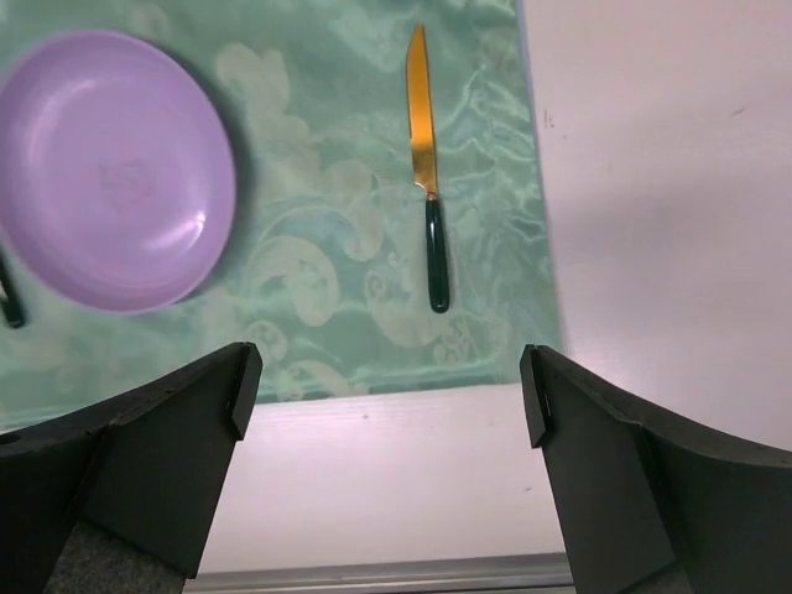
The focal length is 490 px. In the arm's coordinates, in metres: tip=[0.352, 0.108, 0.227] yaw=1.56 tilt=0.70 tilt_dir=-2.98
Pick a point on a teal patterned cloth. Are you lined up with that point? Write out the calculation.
Teal patterned cloth: at (317, 281)
Where the gripper would land if lowered vertically: (440, 268)
Offset right in the picture ≈ -0.093 m
Offset up in the picture ≈ -0.013 m
Picture right, in the arm's axes = (cos(yaw), sin(yaw)) = (cos(1.56), sin(1.56)) = (0.011, 1.000)
Picture up, in the arm's axes = (-sin(yaw), cos(yaw)) = (-1.000, 0.011)
Move = offset right × picture right + offset up × picture up = -0.093 × (0.011, 1.000) + (-0.013) × (-1.000, 0.011) = (0.012, -0.093) m
Target = tip + move = (0.352, 0.108) + (0.012, -0.093) = (0.364, 0.015) m
Distance to move = √(0.012² + (-0.093)²) = 0.094 m
Lined up (within 0.02 m)? 0.094 ≥ 0.02, so no
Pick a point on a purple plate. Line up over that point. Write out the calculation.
Purple plate: at (116, 163)
Where the gripper would land if lowered vertically: (440, 268)
Offset right in the picture ≈ -0.245 m
Offset up in the picture ≈ 0.074 m
Picture right, in the arm's axes = (cos(yaw), sin(yaw)) = (cos(1.56), sin(1.56)) = (0.011, 1.000)
Picture up, in the arm's axes = (-sin(yaw), cos(yaw)) = (-1.000, 0.011)
Move = offset right × picture right + offset up × picture up = -0.245 × (0.011, 1.000) + 0.074 × (-1.000, 0.011) = (-0.077, -0.244) m
Target = tip + move = (0.352, 0.108) + (-0.077, -0.244) = (0.275, -0.136) m
Distance to move = √((-0.077)² + (-0.244)²) = 0.256 m
Lined up before the move (within 0.02 m)? 0.256 ≥ 0.02, so no
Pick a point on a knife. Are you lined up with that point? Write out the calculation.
Knife: at (418, 95)
Where the gripper would land if lowered vertically: (440, 268)
Offset right in the picture ≈ -0.016 m
Offset up in the picture ≈ 0.118 m
Picture right, in the arm's axes = (cos(yaw), sin(yaw)) = (cos(1.56), sin(1.56)) = (0.011, 1.000)
Picture up, in the arm's axes = (-sin(yaw), cos(yaw)) = (-1.000, 0.011)
Move = offset right × picture right + offset up × picture up = -0.016 × (0.011, 1.000) + 0.118 × (-1.000, 0.011) = (-0.118, -0.015) m
Target = tip + move = (0.352, 0.108) + (-0.118, -0.015) = (0.234, 0.093) m
Distance to move = √((-0.118)² + (-0.015)²) = 0.119 m
Lined up (within 0.02 m)? 0.119 ≥ 0.02, so no
